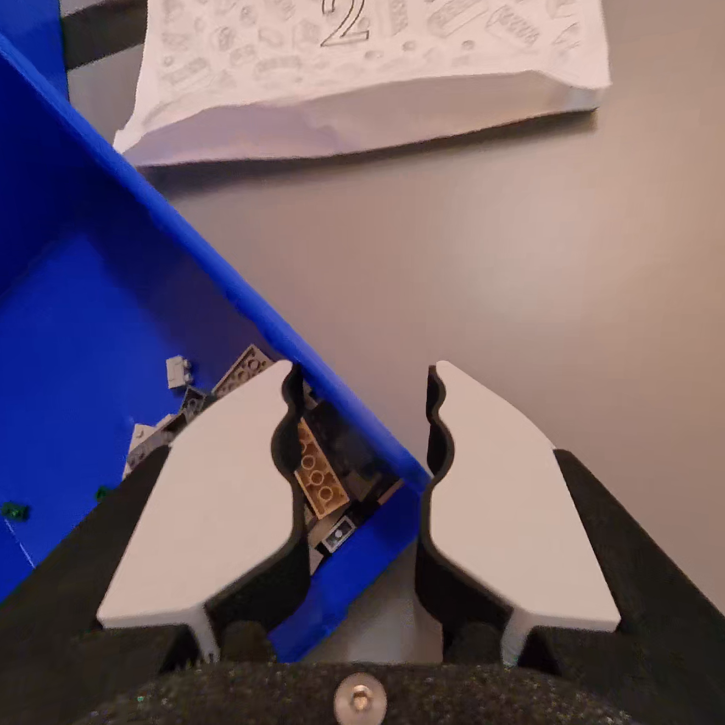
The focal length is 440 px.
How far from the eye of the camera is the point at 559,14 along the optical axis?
23.9 cm

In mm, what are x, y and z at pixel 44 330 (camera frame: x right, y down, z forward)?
(-195, -17, 276)

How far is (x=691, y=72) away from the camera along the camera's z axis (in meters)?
0.218

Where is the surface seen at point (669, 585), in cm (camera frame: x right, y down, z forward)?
(4.6, 3.4, 6.3)

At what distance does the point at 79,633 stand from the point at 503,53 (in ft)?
0.928

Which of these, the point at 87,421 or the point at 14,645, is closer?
the point at 14,645

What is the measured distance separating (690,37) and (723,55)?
0.058 feet

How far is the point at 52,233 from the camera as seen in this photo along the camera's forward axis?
28.6 cm

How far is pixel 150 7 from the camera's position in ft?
1.011

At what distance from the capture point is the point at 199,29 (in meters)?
0.296

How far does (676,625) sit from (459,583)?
0.097ft

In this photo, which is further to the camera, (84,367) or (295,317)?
(84,367)

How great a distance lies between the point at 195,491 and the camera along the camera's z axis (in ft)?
0.260

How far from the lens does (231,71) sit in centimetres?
28.4

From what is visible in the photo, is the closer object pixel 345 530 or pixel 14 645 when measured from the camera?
pixel 14 645

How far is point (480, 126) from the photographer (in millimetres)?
230

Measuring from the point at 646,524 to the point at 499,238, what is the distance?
5.67 inches
